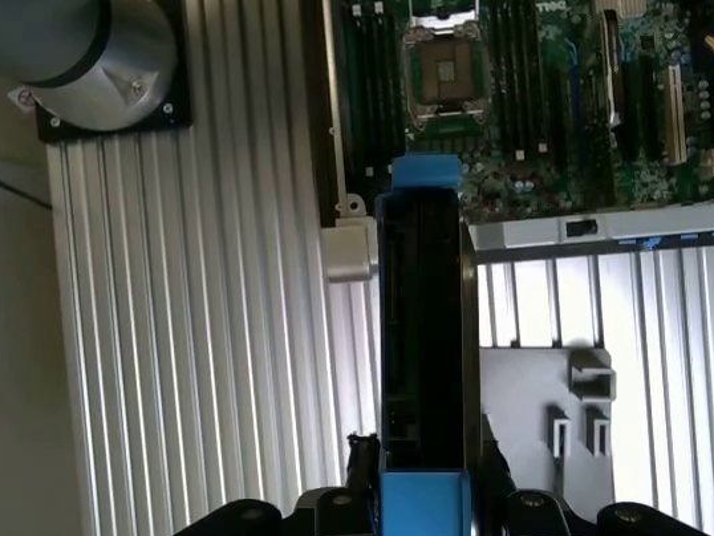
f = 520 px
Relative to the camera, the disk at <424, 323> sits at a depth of 12 cm.
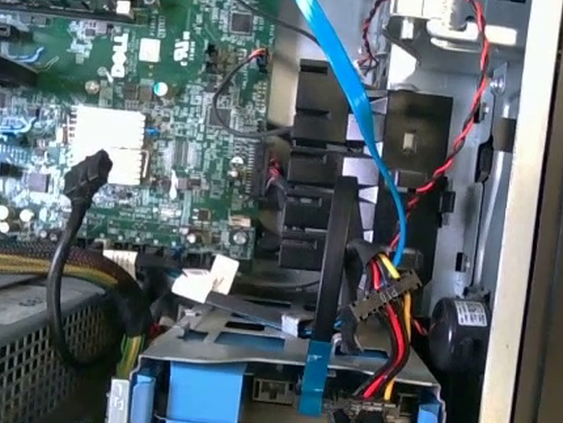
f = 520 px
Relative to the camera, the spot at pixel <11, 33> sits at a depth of 32 cm.
